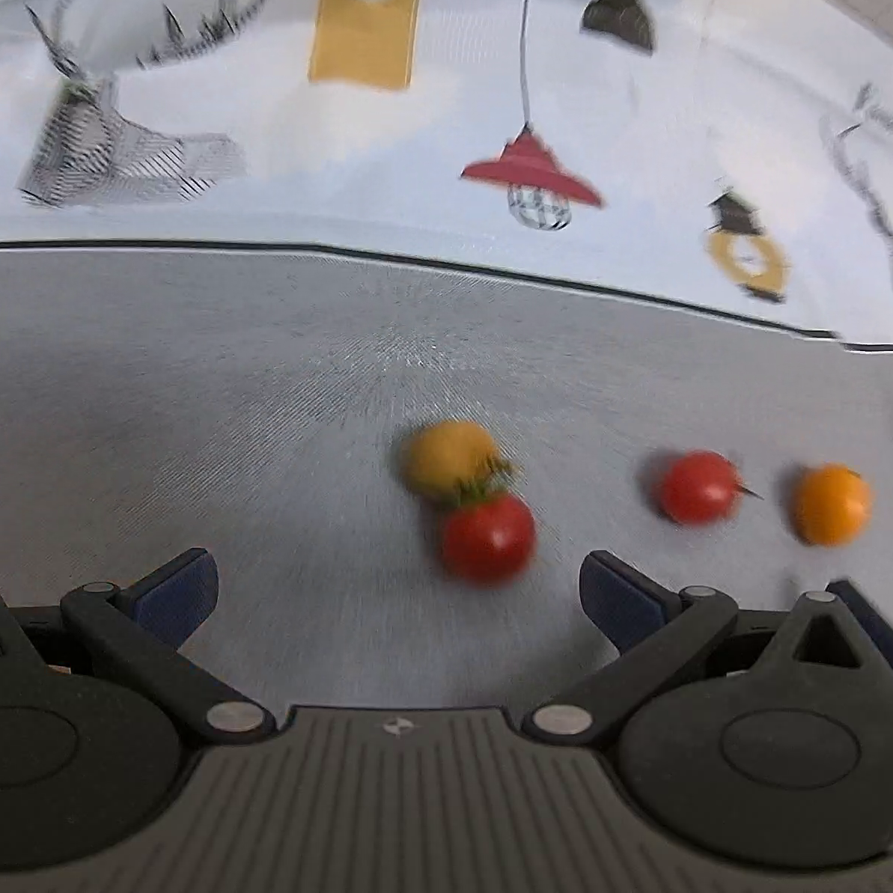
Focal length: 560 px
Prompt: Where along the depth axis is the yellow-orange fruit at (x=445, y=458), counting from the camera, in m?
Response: 0.18 m

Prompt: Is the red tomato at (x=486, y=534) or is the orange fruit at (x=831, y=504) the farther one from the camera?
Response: The orange fruit

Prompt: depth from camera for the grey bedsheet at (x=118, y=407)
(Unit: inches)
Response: 7 in

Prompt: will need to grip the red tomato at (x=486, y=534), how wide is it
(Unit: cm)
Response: 3 cm

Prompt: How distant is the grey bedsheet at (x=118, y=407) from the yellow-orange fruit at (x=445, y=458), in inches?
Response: 5 in

